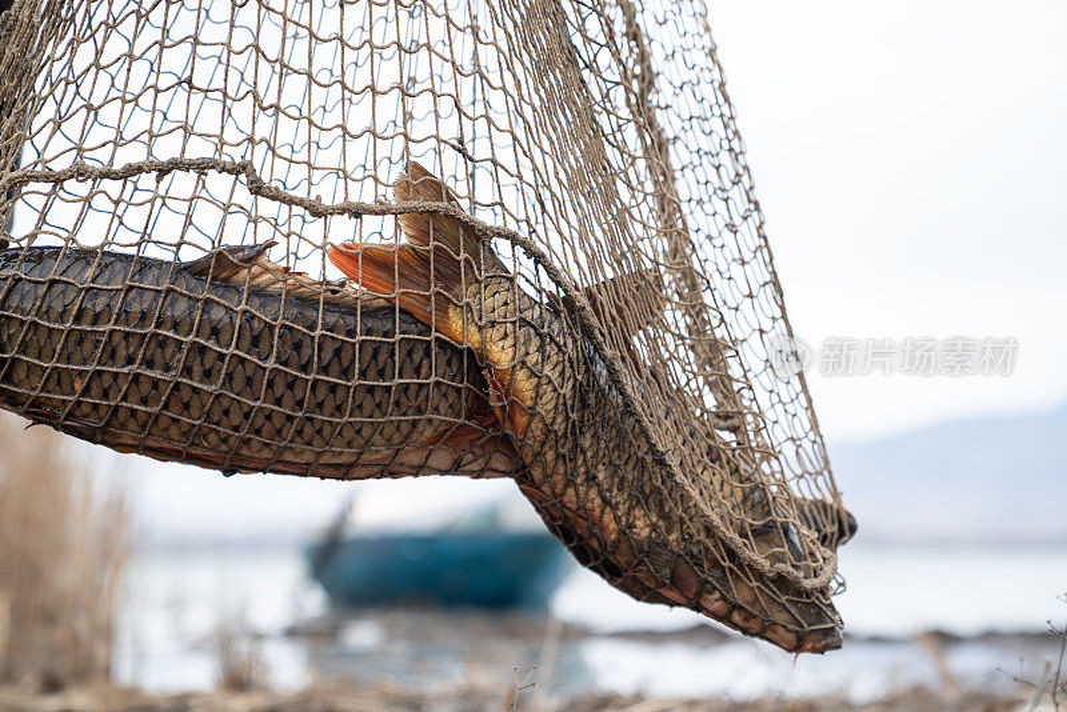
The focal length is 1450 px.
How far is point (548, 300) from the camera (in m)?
1.09
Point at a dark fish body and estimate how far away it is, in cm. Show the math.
Position in the image: (599, 438)
Opposite edges: (395, 186), (811, 650)
Size in the image = √((811 - 395)² + (650 - 186)²) = 623 px
Physical size ≈ 48.0 cm
Distance = focal length × physical size / size in the image = 1450 × 48.0 / 623 = 111.7 cm
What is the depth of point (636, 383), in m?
1.12
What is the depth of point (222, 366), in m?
0.98
